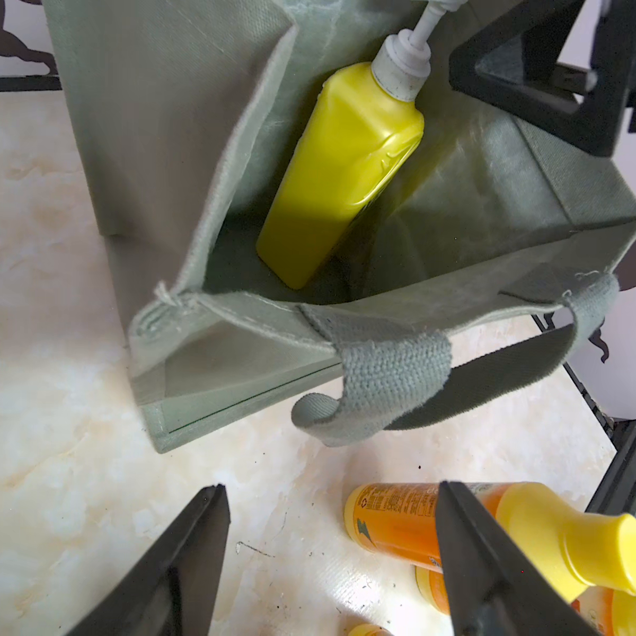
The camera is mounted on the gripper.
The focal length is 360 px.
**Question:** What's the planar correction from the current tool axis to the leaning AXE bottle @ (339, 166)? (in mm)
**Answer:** 8 mm to the right / 55 mm up

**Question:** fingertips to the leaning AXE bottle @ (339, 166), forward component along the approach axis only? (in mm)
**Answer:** 217 mm

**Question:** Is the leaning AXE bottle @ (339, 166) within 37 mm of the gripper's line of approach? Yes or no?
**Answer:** no

